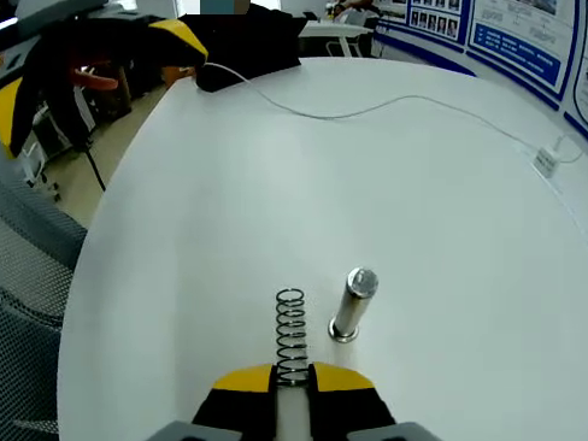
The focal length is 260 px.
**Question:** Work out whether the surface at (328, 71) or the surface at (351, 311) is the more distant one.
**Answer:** the surface at (328, 71)

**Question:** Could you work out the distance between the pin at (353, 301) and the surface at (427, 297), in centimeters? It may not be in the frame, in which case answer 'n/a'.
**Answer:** roughly 8.1 cm

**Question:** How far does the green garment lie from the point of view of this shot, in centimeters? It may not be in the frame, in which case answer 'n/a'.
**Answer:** n/a

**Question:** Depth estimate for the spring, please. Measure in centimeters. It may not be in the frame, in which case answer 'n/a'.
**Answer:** roughly 13.1 cm

